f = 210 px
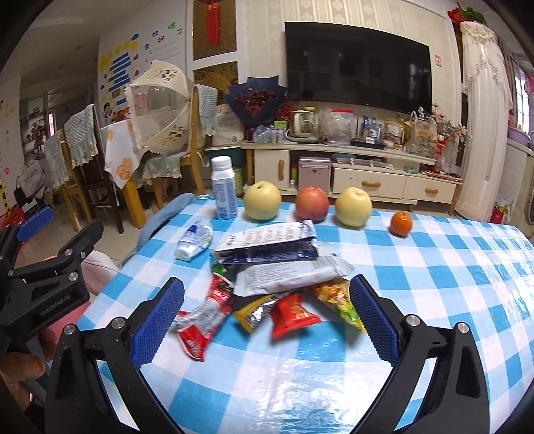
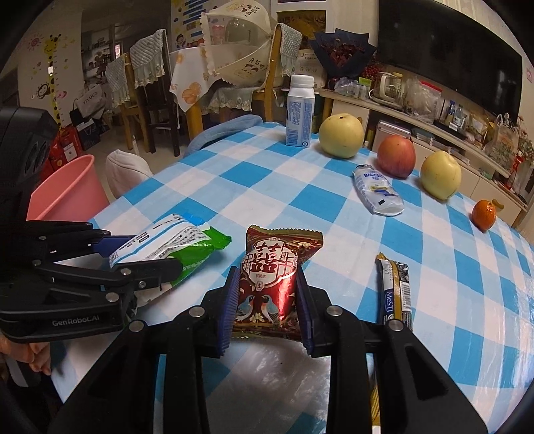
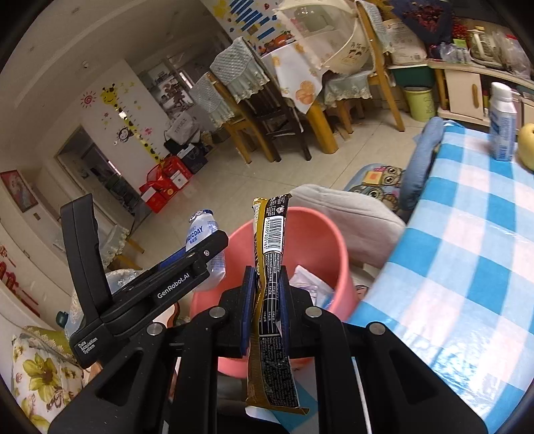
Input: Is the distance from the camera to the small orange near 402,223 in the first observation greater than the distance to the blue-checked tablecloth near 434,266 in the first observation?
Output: Yes
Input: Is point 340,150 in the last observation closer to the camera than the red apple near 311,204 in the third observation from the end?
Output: No
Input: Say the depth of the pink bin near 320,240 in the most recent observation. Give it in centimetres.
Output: 26.2 cm
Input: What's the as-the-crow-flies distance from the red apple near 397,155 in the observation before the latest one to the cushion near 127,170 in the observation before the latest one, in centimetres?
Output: 47.1 cm
